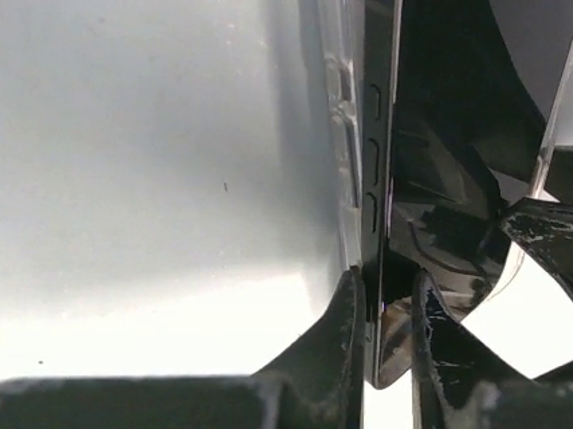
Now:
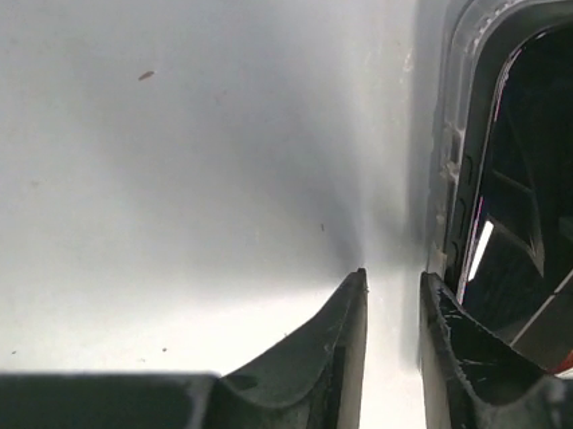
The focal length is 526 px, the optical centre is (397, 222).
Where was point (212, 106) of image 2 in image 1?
[86, 39]
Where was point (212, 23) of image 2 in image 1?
out of view
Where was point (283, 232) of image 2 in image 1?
[183, 196]
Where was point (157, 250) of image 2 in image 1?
[25, 232]
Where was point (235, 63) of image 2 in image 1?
out of view
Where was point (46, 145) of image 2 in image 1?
out of view
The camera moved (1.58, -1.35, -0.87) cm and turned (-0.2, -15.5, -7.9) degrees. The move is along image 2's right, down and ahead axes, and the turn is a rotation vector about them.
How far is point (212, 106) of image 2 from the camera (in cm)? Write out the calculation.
Same point in image 1: (86, 39)
Lens distortion: small
With the camera's turn undone = (86, 39) rotated by (0.2, 15.5, 7.9) degrees = (279, 28)
Disparity in y = 28 - 106 = -78 px
Pixels from centre = 28 - 222 = -194 px
Depth = (focal length × move down - pixels from centre × move ahead) / disparity = (526 × (-1.35) - (-194) × (-0.87)) / (-78) = (-710.1 - 168.78) / (-78) = -878.88 / (-78) = 11.3 cm
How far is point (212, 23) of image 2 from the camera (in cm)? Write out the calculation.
Same point in image 1: out of view, so can't triangulate
Estimated depth ≈ 10.0 cm
